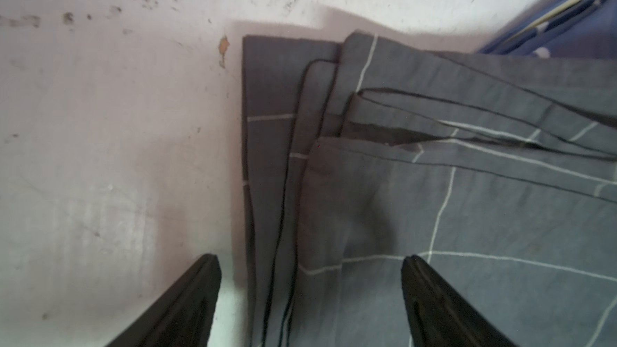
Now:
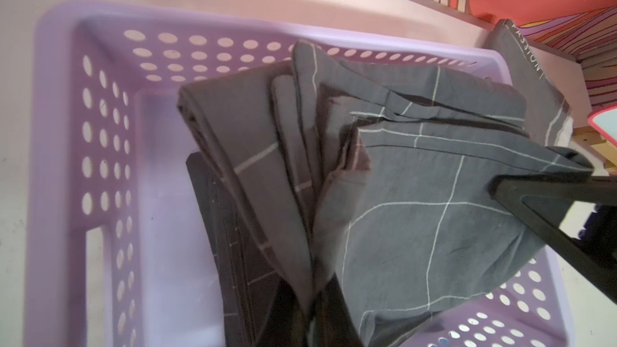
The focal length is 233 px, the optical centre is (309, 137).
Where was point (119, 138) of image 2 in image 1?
out of view
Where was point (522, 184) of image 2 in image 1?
moved
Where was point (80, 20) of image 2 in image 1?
out of view
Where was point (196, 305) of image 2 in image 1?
out of view
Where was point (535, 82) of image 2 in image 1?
out of view
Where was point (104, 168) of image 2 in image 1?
out of view
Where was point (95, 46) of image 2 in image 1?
out of view
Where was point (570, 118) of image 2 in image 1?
out of view
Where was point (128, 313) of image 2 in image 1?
out of view
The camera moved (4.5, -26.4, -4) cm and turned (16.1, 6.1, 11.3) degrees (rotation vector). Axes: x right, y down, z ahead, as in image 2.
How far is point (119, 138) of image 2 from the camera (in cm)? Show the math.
Match in image 1: out of view, so can't triangulate
Depth ~ 13.6 cm
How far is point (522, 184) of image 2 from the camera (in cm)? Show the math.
Match in image 1: it moved, so can't triangulate
Depth ~ 16.1 cm
